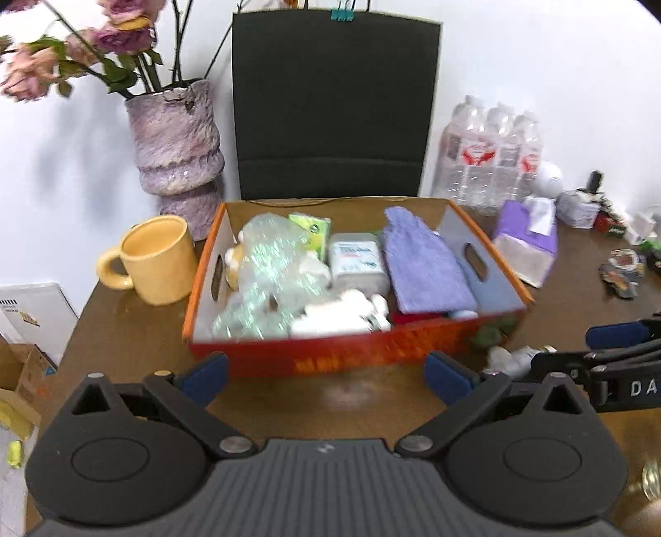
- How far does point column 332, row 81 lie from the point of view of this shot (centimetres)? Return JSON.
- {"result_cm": 31.0}
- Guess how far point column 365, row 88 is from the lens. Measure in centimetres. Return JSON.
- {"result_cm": 31.7}
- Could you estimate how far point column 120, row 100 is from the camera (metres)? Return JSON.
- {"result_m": 0.362}
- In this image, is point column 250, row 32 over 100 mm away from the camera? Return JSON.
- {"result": true}
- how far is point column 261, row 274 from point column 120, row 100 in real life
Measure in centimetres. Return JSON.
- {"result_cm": 41.1}
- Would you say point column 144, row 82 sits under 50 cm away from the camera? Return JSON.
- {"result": true}
